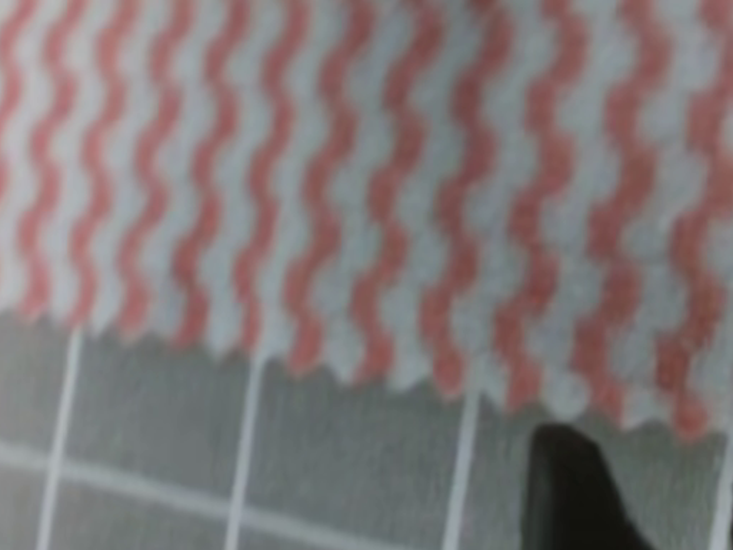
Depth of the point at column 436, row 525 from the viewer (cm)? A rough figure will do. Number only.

18

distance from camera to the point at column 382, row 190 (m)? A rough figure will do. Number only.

0.18

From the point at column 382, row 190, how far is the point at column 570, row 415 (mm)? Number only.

59

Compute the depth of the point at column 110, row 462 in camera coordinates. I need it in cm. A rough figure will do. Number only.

20

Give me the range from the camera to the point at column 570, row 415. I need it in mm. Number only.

170

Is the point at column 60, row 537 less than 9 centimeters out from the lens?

nope

